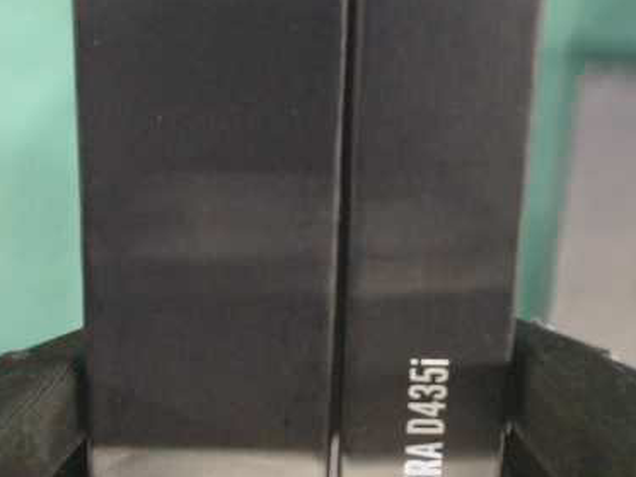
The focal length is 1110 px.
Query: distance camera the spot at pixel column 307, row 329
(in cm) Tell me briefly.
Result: Somewhere near 12.8 centimeters.
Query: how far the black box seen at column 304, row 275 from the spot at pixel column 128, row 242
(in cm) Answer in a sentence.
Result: I'd say 2.0 centimeters.
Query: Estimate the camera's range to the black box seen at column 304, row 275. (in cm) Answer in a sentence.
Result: It's roughly 12.6 centimeters from the lens.
